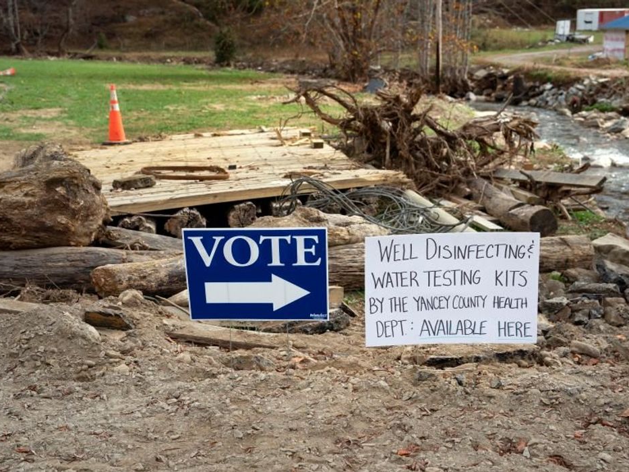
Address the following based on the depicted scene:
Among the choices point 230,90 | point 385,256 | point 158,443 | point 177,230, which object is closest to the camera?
point 158,443

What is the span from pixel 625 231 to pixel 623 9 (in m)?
38.6

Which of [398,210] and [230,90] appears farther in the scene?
[230,90]

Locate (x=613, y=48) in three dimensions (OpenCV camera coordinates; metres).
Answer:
(10.69, -6.71, 29.51)

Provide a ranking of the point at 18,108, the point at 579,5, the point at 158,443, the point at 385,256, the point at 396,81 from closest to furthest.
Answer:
the point at 158,443, the point at 385,256, the point at 396,81, the point at 18,108, the point at 579,5

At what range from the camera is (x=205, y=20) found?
49.9 m

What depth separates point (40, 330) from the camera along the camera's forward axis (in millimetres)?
4700

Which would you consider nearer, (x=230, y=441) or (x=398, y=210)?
(x=230, y=441)

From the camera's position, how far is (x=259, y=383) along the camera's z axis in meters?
4.28

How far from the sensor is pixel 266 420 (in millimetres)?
3883

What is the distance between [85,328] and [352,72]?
2378cm

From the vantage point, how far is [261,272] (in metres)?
4.40

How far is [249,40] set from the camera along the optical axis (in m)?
44.8

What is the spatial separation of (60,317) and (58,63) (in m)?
32.0

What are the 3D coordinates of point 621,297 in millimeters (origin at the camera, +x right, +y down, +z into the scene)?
(2504, 503, 6727)

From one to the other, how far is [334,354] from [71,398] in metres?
1.57

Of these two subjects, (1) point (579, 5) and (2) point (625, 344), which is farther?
(1) point (579, 5)

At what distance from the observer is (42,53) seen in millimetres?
43492

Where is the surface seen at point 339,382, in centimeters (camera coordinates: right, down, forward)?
(13, 76, 434)

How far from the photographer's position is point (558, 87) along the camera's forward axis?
26.2 m

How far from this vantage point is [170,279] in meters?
6.25

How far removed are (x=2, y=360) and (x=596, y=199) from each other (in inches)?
395

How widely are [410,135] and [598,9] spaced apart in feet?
127
